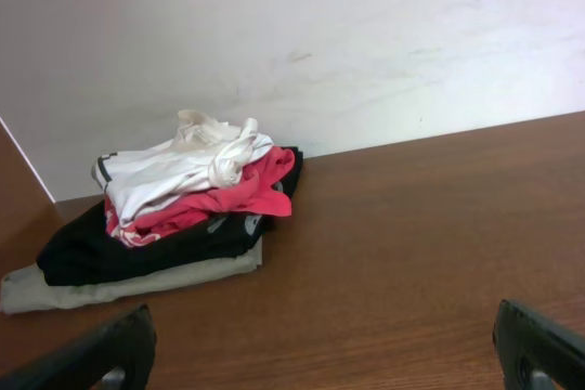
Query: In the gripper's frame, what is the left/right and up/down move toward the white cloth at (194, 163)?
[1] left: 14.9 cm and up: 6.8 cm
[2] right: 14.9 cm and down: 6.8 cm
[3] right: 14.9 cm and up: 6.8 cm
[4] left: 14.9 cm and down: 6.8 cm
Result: [4]
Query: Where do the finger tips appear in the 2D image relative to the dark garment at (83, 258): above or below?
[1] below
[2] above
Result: [1]
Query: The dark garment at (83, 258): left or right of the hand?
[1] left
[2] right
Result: [1]
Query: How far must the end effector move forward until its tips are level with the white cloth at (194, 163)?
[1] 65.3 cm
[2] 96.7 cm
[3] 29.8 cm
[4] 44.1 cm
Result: [3]
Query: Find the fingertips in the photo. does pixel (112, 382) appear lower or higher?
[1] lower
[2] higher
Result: [1]
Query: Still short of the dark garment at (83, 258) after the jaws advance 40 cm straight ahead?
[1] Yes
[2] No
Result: [2]
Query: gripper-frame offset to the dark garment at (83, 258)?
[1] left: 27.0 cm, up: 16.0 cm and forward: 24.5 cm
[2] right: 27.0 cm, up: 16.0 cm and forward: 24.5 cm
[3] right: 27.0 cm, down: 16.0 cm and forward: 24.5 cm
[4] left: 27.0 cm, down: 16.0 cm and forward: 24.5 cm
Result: [4]
